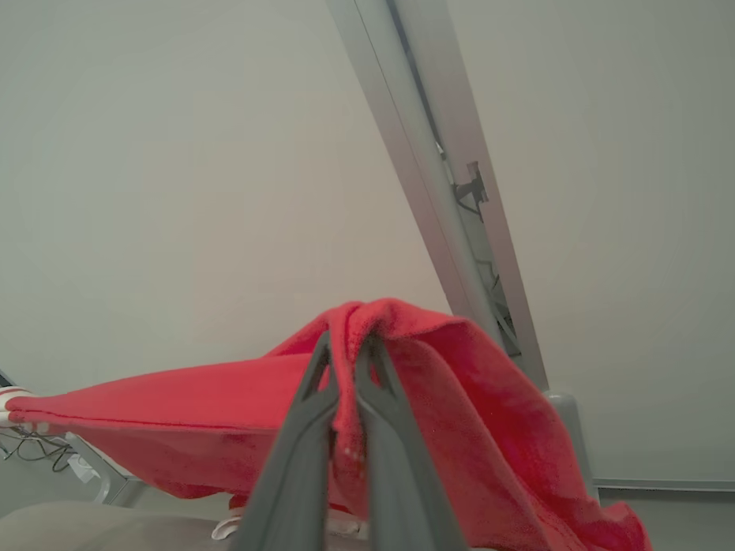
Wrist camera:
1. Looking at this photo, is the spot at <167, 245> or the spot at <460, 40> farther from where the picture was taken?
the spot at <167, 245>
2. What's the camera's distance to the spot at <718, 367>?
~33.5cm
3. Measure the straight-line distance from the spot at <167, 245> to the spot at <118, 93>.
~15.9cm
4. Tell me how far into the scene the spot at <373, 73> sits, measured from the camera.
~29.4cm
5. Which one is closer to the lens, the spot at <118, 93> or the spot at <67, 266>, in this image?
the spot at <118, 93>
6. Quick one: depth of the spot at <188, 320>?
~50.7cm
